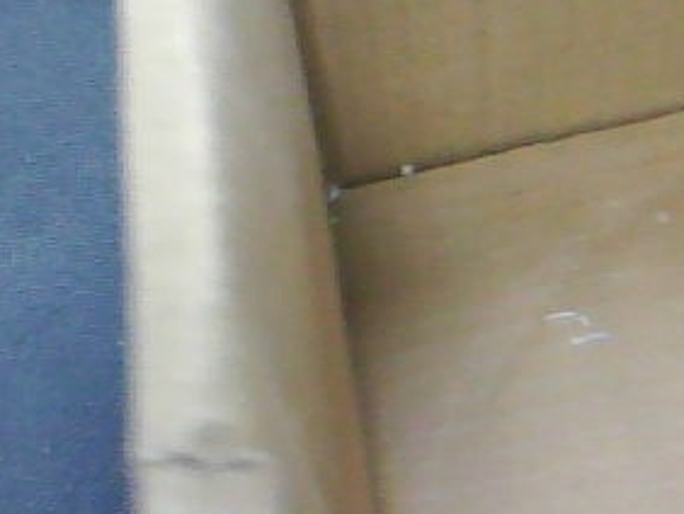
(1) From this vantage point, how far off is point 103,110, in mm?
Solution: roughly 413 mm
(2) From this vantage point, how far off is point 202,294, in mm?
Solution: roughly 101 mm
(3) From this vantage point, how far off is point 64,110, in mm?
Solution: roughly 415 mm
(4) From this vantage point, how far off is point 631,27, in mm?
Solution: roughly 287 mm
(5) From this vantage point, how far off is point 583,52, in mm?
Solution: roughly 291 mm
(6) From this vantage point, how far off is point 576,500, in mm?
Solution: roughly 281 mm
